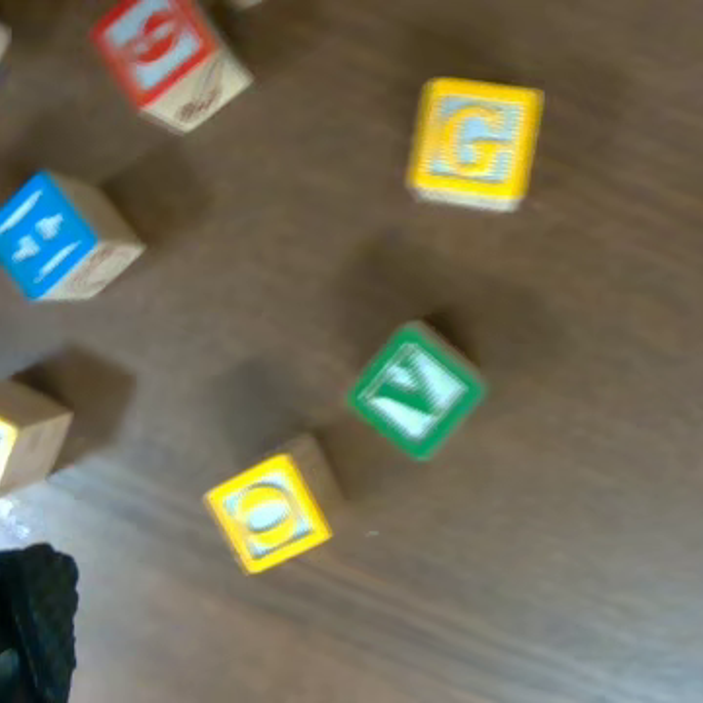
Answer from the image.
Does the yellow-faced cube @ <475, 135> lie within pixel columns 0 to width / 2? No.
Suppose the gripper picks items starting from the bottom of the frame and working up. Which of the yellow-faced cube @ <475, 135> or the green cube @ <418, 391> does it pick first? The green cube.
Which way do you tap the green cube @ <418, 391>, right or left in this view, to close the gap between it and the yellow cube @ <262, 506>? Left.
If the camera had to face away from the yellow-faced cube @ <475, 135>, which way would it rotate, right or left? Left.
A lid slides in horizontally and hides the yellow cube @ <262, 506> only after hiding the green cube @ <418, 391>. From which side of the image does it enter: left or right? Right.
